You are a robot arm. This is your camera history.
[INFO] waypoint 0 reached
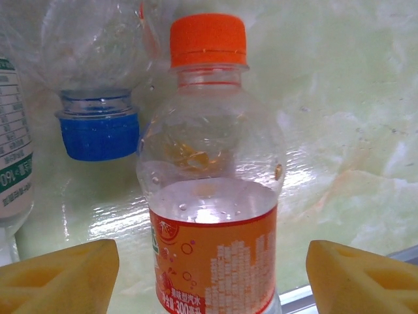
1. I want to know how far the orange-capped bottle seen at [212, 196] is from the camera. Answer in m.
Roughly 0.087m.
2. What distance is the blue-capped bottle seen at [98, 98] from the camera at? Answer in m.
0.098m or so.
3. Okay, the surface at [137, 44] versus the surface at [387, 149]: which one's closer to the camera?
The surface at [137, 44] is closest.
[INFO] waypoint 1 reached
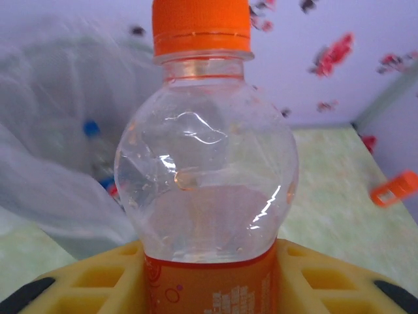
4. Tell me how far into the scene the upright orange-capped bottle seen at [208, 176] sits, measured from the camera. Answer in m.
0.067m from the camera.
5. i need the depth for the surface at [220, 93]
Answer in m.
0.075m, roughly.
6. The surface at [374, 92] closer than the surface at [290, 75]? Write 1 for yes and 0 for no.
0
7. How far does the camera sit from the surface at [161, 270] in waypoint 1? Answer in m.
Somewhere near 0.071m.
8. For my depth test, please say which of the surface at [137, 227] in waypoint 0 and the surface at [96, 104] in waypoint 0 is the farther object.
The farther one is the surface at [137, 227] in waypoint 0.
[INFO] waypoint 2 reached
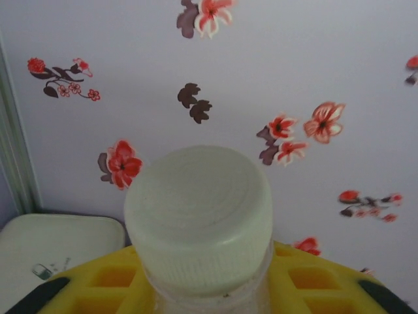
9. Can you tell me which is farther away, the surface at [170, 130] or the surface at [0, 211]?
The surface at [0, 211], I'd say.
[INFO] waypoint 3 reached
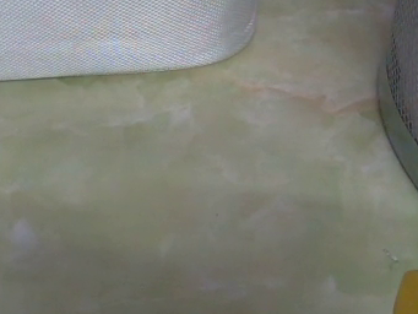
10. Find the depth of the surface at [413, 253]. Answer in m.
The depth is 0.186m.
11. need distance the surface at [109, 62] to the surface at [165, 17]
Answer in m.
Around 0.036m, point to point.
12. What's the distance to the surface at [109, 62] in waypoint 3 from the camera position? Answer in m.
Its depth is about 0.228m.
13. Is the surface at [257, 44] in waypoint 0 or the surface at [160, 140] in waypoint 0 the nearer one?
The closer one is the surface at [160, 140] in waypoint 0.
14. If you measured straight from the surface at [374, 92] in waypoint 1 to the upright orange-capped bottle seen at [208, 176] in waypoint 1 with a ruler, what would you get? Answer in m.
Roughly 0.884m in a straight line.
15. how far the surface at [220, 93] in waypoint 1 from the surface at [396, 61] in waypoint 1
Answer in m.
They're about 0.812m apart.
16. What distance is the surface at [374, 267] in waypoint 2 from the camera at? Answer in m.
Roughly 0.552m.
